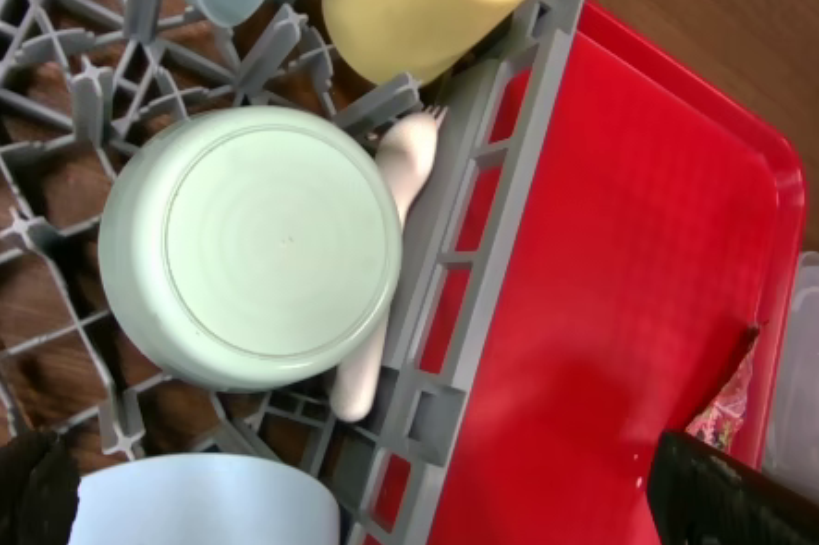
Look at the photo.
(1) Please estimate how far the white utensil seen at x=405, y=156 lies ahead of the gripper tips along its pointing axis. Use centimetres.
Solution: 21.5 cm
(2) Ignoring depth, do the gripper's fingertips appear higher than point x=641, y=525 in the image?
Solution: yes
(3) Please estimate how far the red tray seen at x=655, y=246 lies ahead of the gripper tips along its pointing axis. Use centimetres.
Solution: 29.9 cm
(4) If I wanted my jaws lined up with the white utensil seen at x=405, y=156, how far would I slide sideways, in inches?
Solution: 0.8 in right
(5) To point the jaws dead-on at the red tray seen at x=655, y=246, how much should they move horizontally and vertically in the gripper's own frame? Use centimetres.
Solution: 20.1 cm right, 10.6 cm down
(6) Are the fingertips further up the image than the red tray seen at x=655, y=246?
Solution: no
